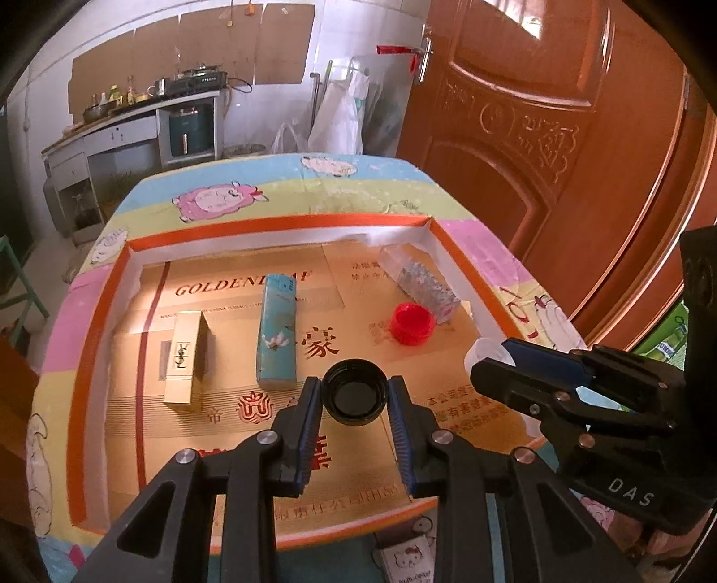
Question: Measured side to side, is the teal box @ [278, 332] larger than 5 centimeters?
A. No
B. Yes
Answer: A.

Question: What distance separates the worktop @ [278, 189] from the teal box @ [278, 332]?
A. 24.9 centimeters
B. 230.0 centimeters
C. 109.7 centimeters
D. 52.3 centimeters
Answer: A.

Question: What's the range from the camera to the gold box @ [184, 363]?
A. 13.0 centimeters
B. 6.0 centimeters
Answer: A.

Question: Find the distance between the worktop @ [278, 189] and the camera.
A. 17.8 centimeters
B. 9.7 centimeters
C. 5.2 centimeters
D. 32.9 centimeters
Answer: D.

Question: I need the actual distance from the black cap @ [354, 397] to the gold box @ [184, 363], not the on-screen one.
A. 6.1 centimeters
B. 9.6 centimeters
C. 15.0 centimeters
Answer: B.

